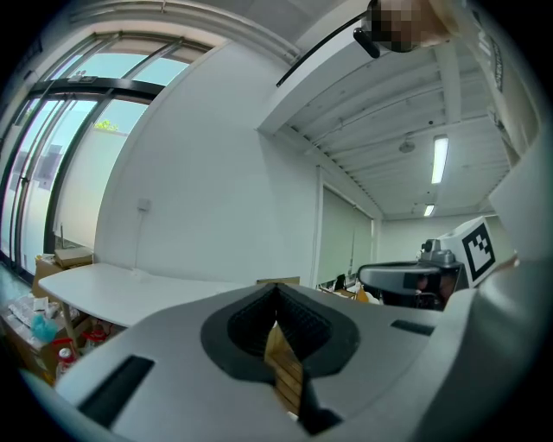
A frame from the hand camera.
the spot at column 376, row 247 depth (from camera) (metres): 3.74
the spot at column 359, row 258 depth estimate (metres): 3.13
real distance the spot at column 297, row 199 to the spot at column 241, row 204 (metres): 0.74
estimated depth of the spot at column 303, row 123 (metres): 1.45
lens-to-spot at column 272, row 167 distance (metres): 1.42
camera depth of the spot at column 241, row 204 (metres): 1.18
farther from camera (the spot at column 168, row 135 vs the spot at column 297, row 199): spot at column 297, row 199
